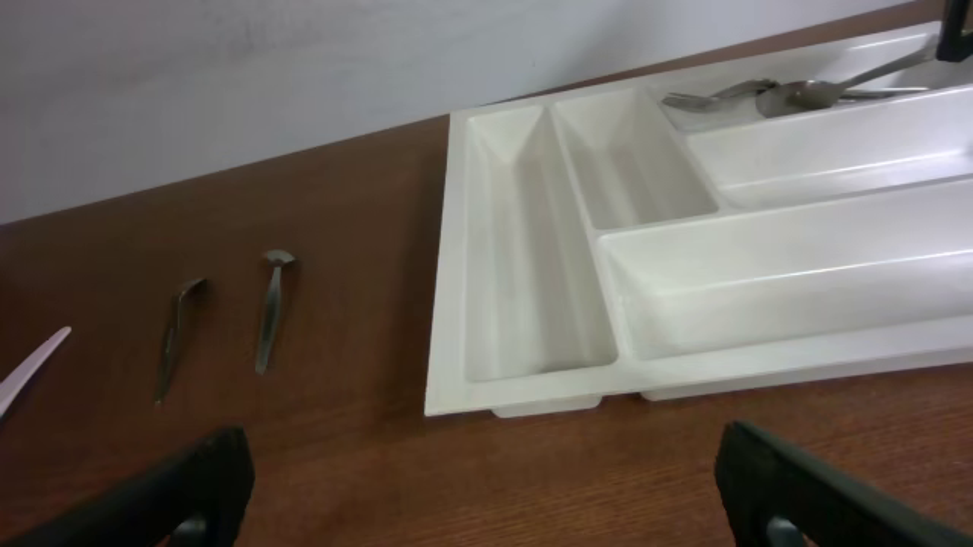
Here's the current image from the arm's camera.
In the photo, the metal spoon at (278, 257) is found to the left of the gripper.
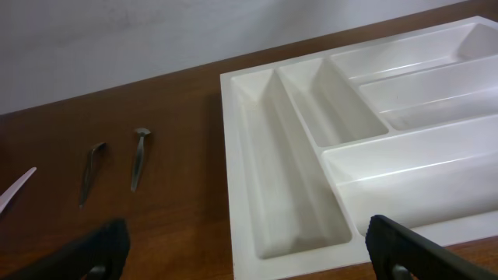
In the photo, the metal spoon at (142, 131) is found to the left of the gripper.
